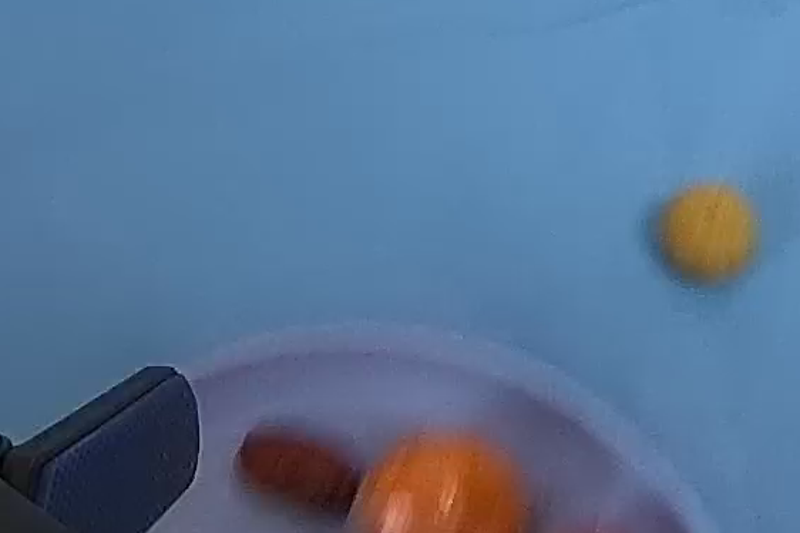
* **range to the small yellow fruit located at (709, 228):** 0.28 m.
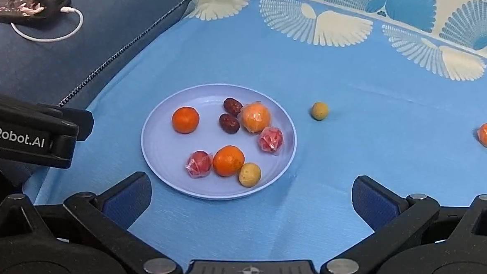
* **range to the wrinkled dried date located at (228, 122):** 0.41 m.
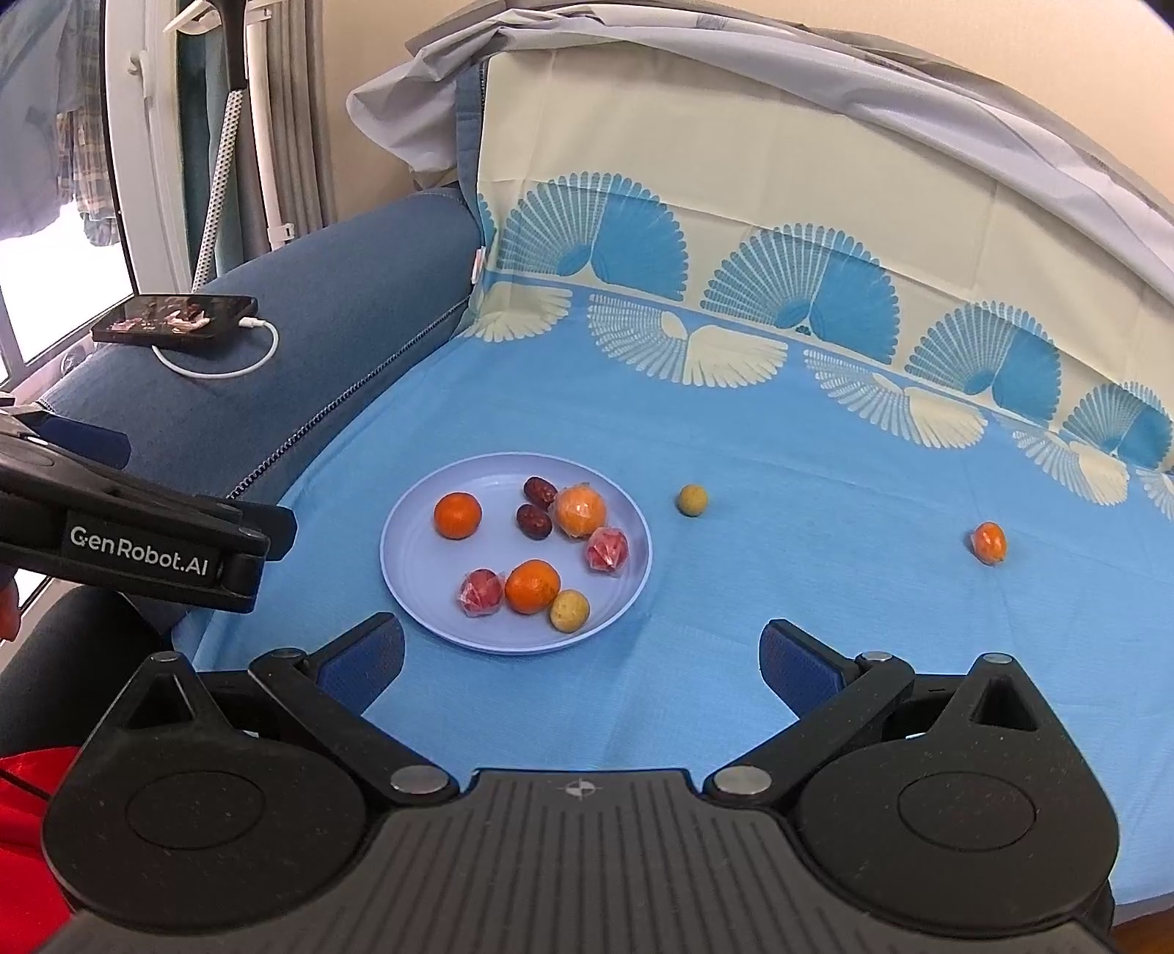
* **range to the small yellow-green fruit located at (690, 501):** 0.45 m.
